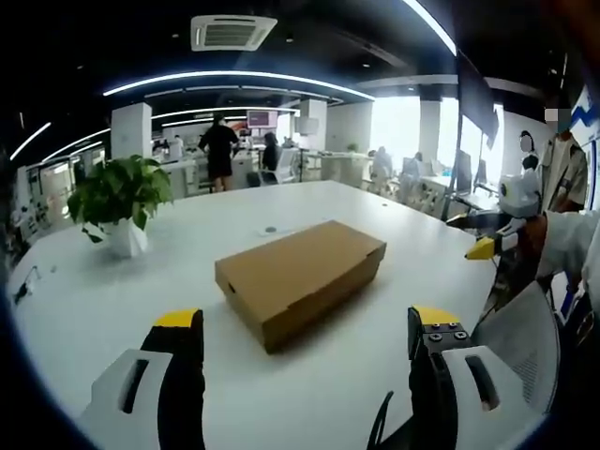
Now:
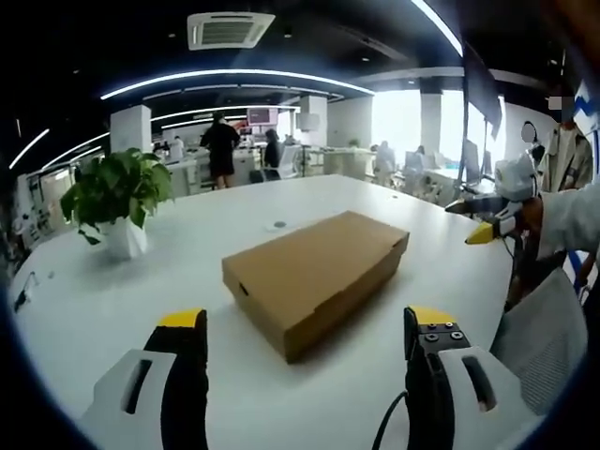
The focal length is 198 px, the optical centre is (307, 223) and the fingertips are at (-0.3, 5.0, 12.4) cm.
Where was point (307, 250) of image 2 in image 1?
[291, 256]
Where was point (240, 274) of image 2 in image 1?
[230, 275]
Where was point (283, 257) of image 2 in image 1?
[269, 261]
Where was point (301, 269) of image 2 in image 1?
[283, 272]
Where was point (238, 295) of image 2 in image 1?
[228, 294]
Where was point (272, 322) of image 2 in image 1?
[255, 317]
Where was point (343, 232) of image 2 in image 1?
[325, 240]
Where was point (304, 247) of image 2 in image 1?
[289, 253]
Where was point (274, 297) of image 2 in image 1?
[257, 296]
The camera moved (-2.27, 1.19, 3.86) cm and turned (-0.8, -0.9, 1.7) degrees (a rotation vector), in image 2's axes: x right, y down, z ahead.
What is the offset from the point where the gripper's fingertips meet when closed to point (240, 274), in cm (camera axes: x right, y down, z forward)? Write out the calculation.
Same point in image 1: (230, 275)
Lens distortion: small
With the camera's turn undone = (230, 275) rotated by (0.8, 0.9, -1.7) degrees = (235, 274)
Shift in x = 235 - 240 = -5 px, too small to triangulate
Estimated depth: about 23.9 cm
Right of the camera: about -8.6 cm
Down from the camera: about 6.5 cm
Offset = (right, down, depth) - fingertips = (-8.6, 6.5, 23.9) - (-0.3, 5.0, 12.4) = (-8.3, 1.5, 11.5) cm
Would the fingertips close on that exact spot? no
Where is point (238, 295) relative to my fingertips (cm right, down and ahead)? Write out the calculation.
Same point in image 1: (228, 294)
Lens distortion: small
With the camera's turn undone = (228, 294) rotated by (0.8, 0.9, -1.7) degrees = (234, 293)
Shift in x = 234 - 238 = -4 px, too small to triangulate
Estimated depth: about 25.5 cm
Right of the camera: about -9.7 cm
Down from the camera: about 10.2 cm
Offset = (right, down, depth) - fingertips = (-9.7, 10.2, 25.5) - (-0.3, 5.0, 12.4) = (-9.4, 5.2, 13.1) cm
Would the fingertips close on that exact spot? no
